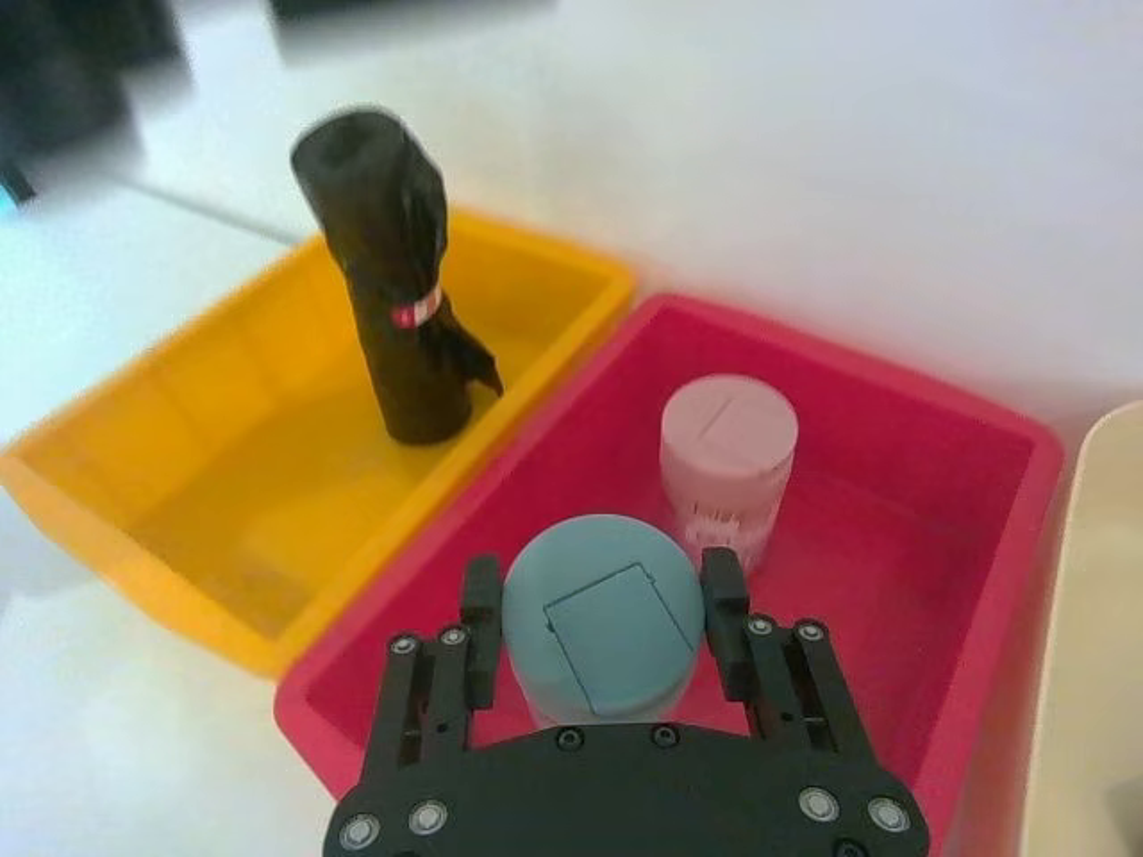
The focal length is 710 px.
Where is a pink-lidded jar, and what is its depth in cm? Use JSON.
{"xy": [725, 447], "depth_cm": 25.3}
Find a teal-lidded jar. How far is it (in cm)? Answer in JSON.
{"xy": [597, 650], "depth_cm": 15.7}
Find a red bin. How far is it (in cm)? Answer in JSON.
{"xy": [1001, 447], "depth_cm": 27.3}
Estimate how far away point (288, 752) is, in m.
0.274
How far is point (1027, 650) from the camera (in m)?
0.216
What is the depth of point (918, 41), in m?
0.239
